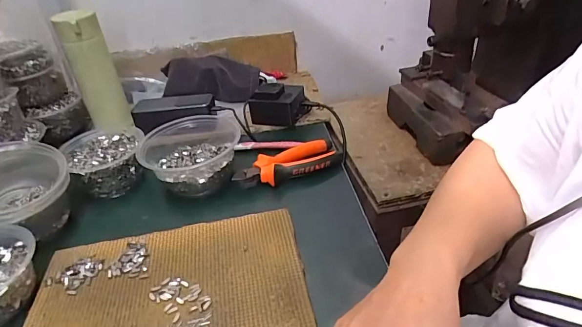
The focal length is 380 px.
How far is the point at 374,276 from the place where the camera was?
1.266 ft

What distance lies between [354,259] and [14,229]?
0.358m

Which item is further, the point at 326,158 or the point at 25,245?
the point at 326,158

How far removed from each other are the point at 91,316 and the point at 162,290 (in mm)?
68

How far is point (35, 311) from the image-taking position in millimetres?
373

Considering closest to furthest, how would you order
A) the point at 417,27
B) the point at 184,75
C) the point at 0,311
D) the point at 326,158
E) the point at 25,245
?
the point at 0,311 → the point at 25,245 → the point at 326,158 → the point at 184,75 → the point at 417,27

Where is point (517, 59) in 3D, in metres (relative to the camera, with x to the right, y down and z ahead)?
(0.296, -0.136, 0.503)

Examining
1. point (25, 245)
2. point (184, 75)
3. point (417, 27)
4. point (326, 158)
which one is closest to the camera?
point (25, 245)

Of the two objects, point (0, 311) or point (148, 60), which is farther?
point (148, 60)

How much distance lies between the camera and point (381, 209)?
19.86 inches

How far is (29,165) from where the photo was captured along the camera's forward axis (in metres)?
0.482

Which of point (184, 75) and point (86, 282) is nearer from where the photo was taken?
point (86, 282)

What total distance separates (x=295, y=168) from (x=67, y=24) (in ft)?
1.290

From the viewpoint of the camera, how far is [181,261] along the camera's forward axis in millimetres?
408

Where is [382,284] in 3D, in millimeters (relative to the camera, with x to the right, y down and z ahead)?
(66, 88, 279)

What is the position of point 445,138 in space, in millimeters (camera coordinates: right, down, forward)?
(208, -34, 519)

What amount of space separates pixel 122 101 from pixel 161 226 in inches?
12.27

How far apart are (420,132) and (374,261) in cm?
24.7

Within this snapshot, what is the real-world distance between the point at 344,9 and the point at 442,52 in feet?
0.914

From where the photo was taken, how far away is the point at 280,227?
1.436 feet

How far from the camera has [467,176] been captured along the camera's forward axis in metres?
0.356

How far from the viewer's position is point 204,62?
28.27 inches

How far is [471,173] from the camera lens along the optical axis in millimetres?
355
